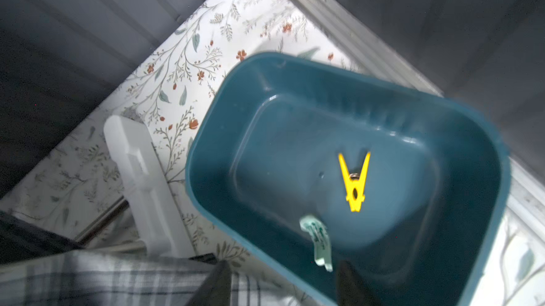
How far apart sideways are the gripper tips and the yellow clothespin at x=355, y=185, and in what direction? Give it in mm. Leave out the unit. Use signs: + is right.
67
